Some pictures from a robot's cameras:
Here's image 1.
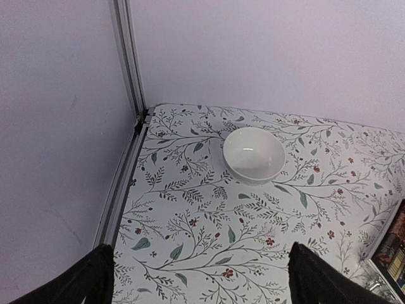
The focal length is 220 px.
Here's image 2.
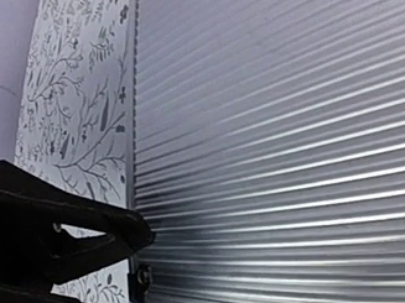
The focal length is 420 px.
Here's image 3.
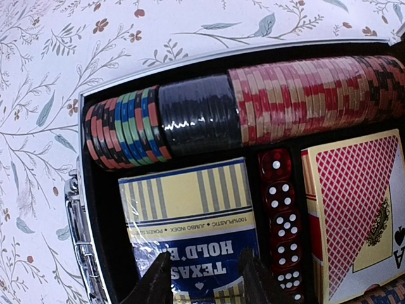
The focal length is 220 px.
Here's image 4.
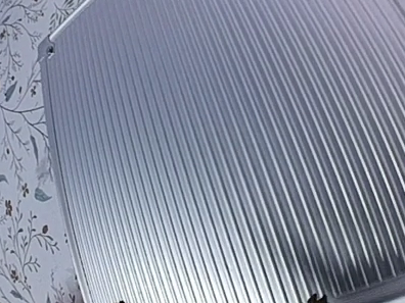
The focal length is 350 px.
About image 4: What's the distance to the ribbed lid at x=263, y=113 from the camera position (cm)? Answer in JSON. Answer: {"value_cm": 12.8}
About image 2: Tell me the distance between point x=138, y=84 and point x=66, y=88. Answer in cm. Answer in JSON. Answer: {"value_cm": 32.0}
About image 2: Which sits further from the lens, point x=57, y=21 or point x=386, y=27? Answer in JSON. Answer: {"value": "point x=57, y=21"}
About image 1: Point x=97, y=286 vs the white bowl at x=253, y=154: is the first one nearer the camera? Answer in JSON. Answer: {"value": true}
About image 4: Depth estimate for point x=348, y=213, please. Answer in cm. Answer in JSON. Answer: {"value_cm": 10.8}
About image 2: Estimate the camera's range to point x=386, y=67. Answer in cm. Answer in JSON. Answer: {"value_cm": 8.7}
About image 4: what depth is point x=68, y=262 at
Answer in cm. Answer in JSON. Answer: {"value_cm": 28.1}
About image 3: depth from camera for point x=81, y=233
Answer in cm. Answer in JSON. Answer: {"value_cm": 13.0}
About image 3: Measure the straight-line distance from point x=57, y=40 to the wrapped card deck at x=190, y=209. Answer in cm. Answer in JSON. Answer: {"value_cm": 21.0}
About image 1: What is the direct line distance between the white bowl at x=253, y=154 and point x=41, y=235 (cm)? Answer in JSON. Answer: {"value_cm": 39.1}
